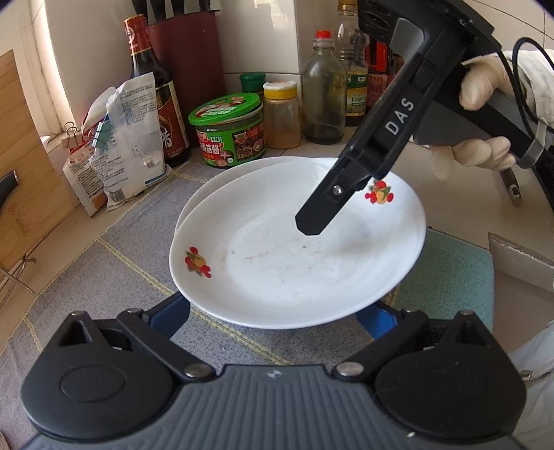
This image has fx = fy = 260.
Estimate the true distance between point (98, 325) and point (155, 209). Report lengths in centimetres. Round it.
Roughly 24 centimetres
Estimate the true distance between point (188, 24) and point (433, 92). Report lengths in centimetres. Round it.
Roughly 36 centimetres
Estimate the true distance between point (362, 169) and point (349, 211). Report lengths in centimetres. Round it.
Roughly 9 centimetres
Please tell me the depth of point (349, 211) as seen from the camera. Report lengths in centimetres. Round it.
Roughly 19 centimetres
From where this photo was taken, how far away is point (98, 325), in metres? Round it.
Roughly 0.08 metres
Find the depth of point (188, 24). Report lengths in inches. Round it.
Roughly 11 inches
